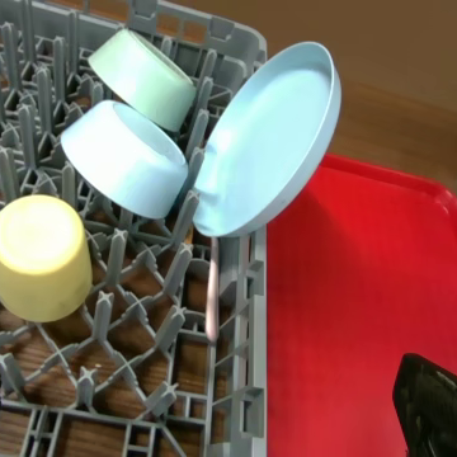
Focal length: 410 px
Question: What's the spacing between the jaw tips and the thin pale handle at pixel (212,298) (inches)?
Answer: Something like 10.8 in.

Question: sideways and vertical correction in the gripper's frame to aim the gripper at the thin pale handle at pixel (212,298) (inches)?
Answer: Move the gripper 0.5 in to the right and 5.7 in down.

